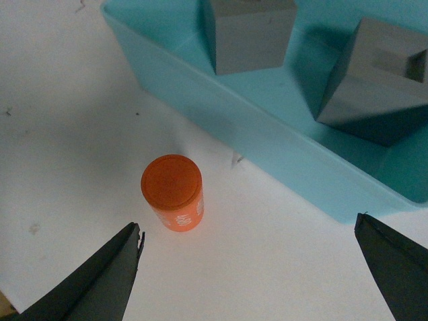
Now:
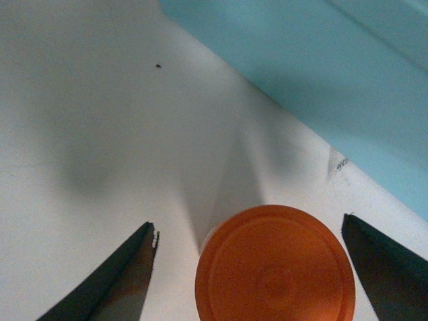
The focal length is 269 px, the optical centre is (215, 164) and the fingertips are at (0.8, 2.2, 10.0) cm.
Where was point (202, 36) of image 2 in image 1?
[160, 96]
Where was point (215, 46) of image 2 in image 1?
[166, 100]
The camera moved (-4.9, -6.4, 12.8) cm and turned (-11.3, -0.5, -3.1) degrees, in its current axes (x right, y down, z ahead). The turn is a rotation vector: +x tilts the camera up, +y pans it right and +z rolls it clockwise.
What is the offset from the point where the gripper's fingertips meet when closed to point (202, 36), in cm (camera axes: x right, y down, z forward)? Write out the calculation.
Match in image 1: (160, 96)
Lens distortion: small
With the camera's turn undone = (160, 96) rotated by (11.3, 0.5, 3.1) degrees = (164, 33)
Disparity in x = 164 - 202 = -38 px
Pixels from centre = 164 - 215 = -51 px
Depth = (focal length · move right - pixels from centre · move ahead) / disparity = (269 · (-4.9) - (-51) · 12.8) / (-38) = (-1318.1 - (-652.8)) / (-38) = -665.3 / (-38) = 17.5 cm
Right of the camera = (x - centre x) · depth / focal length = (202 - 215) · 17.5 / 269 = -0.8 cm
Down from the camera = (y - centre y) · depth / focal length = (36 - 164) · 17.5 / 269 = -8.3 cm
Offset = (right, down, depth) - fingertips = (-0.8, -8.3, 17.5) - (0.8, 2.2, 10.0) = (-1.6, -10.5, 7.5) cm
Would closing now pinch that exact spot? no
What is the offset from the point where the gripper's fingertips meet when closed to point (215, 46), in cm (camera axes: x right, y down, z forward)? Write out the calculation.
Match in image 1: (166, 100)
Lens distortion: small
With the camera's turn undone = (166, 100) rotated by (11.3, 0.5, 3.1) degrees = (170, 38)
Disparity in x = 170 - 215 = -45 px
Pixels from centre = 170 - 215 = -45 px
Depth = (focal length · move right - pixels from centre · move ahead) / disparity = (269 · (-4.9) - (-45) · 12.8) / (-45) = (-1318.1 - (-576)) / (-45) = -742.1 / (-45) = 16.5 cm
Right of the camera = (x - centre x) · depth / focal length = (215 - 215) · 16.5 / 269 = 0.0 cm
Down from the camera = (y - centre y) · depth / focal length = (46 - 164) · 16.5 / 269 = -7.2 cm
Offset = (right, down, depth) - fingertips = (0.0, -7.2, 16.5) - (0.8, 2.2, 10.0) = (-0.8, -9.4, 6.5) cm
Would closing now pinch that exact spot? no
